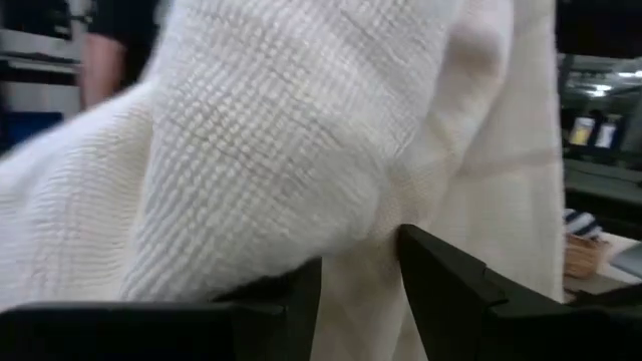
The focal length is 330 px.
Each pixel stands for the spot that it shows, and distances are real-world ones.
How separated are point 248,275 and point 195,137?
0.03 m

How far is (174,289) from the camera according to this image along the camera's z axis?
61 mm

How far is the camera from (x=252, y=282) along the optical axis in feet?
0.21

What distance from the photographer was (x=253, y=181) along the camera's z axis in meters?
0.06

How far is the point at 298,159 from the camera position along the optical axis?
65 millimetres

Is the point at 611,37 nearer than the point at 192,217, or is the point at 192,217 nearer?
the point at 192,217

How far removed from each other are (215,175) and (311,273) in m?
0.03

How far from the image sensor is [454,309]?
0.07 metres

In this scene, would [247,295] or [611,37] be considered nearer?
[247,295]

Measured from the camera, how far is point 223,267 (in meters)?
0.06

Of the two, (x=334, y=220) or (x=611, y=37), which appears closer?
(x=334, y=220)

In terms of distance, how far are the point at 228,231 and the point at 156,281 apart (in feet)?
0.05

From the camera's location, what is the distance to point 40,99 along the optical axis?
3167 mm

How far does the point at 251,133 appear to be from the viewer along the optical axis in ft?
0.21

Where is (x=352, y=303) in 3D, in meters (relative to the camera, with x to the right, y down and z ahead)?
(0.010, 0.040, 0.109)

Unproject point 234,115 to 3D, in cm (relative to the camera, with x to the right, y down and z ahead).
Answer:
(-1.7, -1.3, 6.3)

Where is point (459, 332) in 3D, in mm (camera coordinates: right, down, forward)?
(28, 30, 66)

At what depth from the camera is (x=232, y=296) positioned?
61 millimetres

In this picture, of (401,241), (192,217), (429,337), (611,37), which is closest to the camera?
(192,217)

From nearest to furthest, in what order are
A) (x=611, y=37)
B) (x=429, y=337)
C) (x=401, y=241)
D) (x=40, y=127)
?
(x=429, y=337) < (x=401, y=241) < (x=611, y=37) < (x=40, y=127)

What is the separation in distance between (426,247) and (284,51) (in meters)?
0.06

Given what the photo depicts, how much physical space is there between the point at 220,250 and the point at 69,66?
3.66 meters

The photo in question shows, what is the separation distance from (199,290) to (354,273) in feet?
0.19
